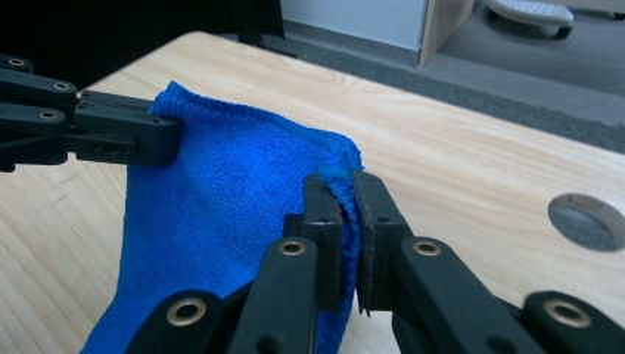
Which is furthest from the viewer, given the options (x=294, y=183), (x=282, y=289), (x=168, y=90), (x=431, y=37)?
(x=431, y=37)

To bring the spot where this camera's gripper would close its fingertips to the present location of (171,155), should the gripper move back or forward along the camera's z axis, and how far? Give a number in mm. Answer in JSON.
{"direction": "forward", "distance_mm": 33}

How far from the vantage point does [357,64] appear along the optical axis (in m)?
1.467

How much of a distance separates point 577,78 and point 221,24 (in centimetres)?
147.1

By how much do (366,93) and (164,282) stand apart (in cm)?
28.8

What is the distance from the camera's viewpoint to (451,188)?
260 millimetres

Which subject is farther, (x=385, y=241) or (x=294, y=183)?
(x=294, y=183)

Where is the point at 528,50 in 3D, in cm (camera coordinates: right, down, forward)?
(95.5, -55.4, 140.1)

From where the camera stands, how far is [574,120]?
1097 millimetres

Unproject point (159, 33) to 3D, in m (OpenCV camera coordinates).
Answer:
(-0.548, -0.518, 1.149)

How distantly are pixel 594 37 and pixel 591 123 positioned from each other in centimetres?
61.8

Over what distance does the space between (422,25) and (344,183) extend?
55.92 inches

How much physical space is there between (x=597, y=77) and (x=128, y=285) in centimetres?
167.0

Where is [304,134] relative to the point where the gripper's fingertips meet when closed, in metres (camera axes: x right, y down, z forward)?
(-0.011, -0.021, 0.002)

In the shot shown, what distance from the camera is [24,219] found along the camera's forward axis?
28.5 cm

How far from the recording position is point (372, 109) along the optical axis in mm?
337

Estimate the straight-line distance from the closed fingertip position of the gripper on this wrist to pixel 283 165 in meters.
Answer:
0.021

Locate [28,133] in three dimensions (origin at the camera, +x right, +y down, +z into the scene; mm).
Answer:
(-102, -16, 114)

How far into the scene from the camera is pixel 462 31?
5.165 feet

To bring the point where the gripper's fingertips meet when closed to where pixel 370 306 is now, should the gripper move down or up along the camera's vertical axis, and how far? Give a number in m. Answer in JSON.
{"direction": "down", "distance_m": 0.025}

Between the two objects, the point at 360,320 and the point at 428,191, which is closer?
the point at 360,320

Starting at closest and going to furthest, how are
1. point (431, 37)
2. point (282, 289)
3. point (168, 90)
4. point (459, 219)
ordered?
point (282, 289), point (168, 90), point (459, 219), point (431, 37)

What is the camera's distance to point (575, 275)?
0.674 feet

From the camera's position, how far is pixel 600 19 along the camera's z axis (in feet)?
4.920

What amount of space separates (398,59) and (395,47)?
0.054 metres

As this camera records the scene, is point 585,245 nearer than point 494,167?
Yes

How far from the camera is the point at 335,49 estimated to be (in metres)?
1.571
